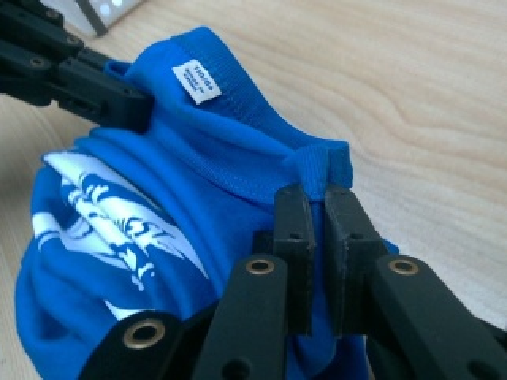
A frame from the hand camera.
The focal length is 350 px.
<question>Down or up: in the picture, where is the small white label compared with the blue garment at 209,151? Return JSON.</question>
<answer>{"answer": "up"}</answer>
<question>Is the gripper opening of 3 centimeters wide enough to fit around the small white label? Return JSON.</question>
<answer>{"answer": true}</answer>
